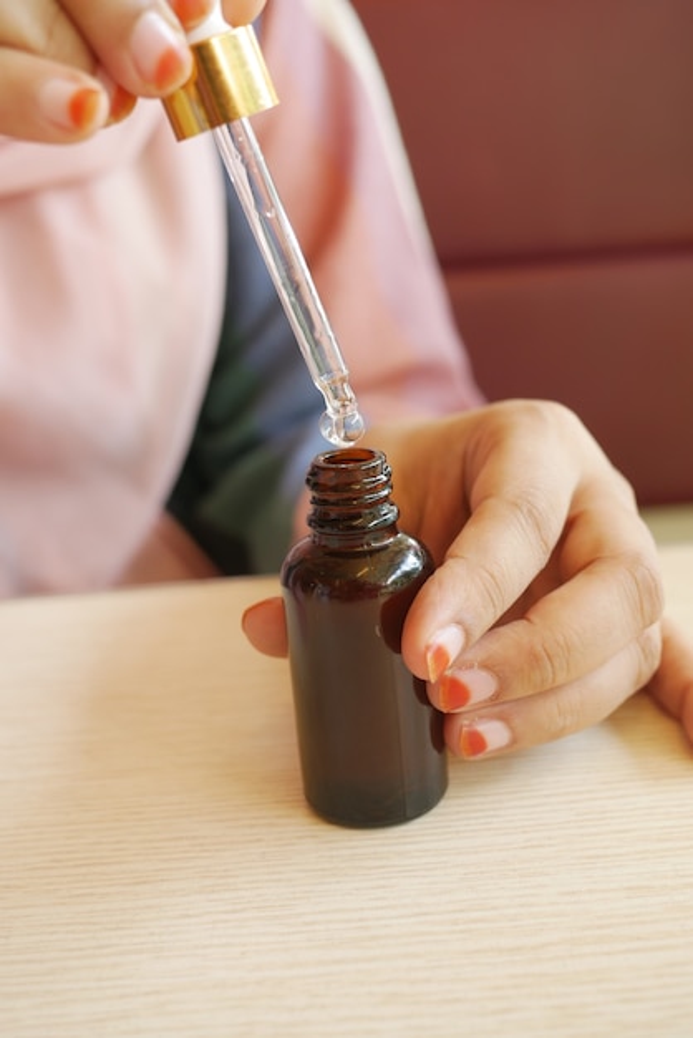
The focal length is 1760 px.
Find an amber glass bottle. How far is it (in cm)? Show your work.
Location: (358, 650)
Endpoints: (342, 451), (375, 823)
Apparent size = sqrt((375 - 342)^2 + (823 - 451)^2) = 373 px
Actual size ≈ 7.7 cm
Distance = focal length * actual size / apparent size = 1760 * 7.7 / 373 = 36.3 cm
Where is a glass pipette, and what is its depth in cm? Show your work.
Location: (261, 201)
Endpoints: (201, 29), (350, 443)
Apparent size = sqrt((350 - 201)^2 + (443 - 29)^2) = 440 px
Actual size ≈ 8.8 cm
Distance = focal length * actual size / apparent size = 1760 * 8.8 / 440 = 35.2 cm
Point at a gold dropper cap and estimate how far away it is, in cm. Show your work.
Location: (221, 83)
Endpoints: (174, 133), (259, 45)
Apparent size = sqrt((259 - 174)^2 + (133 - 45)^2) = 122 px
Actual size ≈ 2.3 cm
Distance = focal length * actual size / apparent size = 1760 * 2.3 / 122 = 33.2 cm
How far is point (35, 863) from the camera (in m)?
0.372
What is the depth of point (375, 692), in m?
0.364
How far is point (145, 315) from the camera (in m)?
0.537
